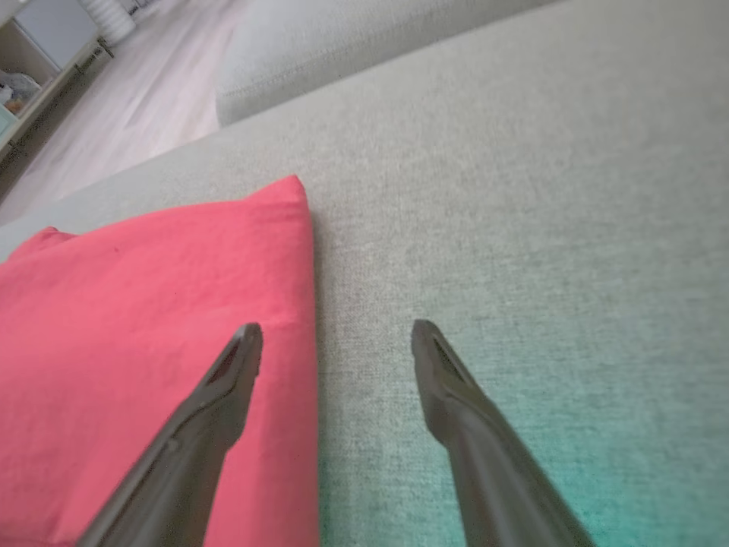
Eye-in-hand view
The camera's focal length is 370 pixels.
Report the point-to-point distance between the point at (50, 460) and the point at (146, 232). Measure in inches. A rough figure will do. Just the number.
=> 4
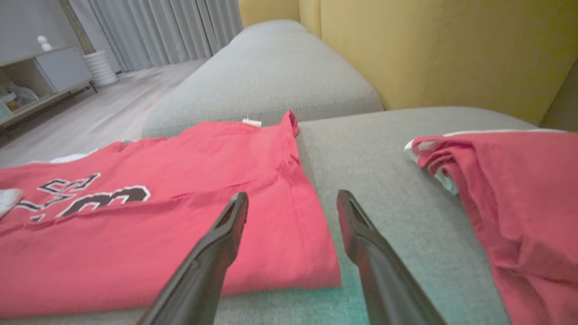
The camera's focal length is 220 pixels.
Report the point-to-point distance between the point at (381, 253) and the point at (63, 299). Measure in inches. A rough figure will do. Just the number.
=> 7
